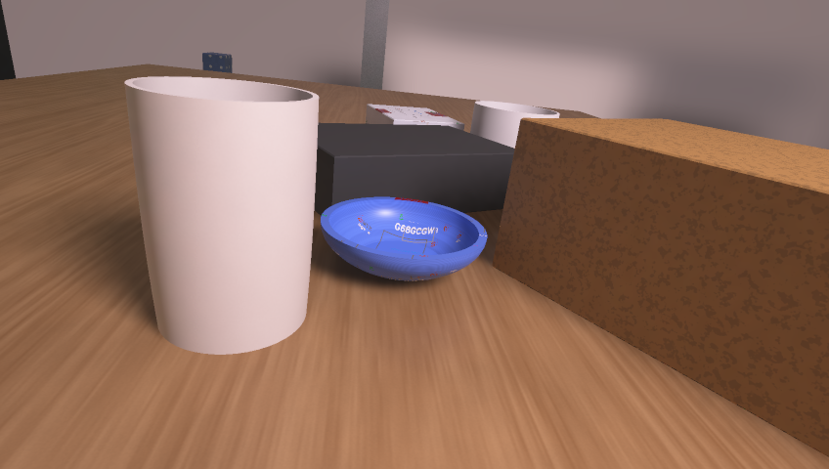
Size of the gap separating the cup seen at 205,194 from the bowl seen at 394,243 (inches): 0.7
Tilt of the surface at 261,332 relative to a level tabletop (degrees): 87
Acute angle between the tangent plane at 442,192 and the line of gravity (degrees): 0
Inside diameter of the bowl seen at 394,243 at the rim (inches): 3.1
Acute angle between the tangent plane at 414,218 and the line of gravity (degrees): 37
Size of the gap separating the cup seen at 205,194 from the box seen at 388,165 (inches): 3.1
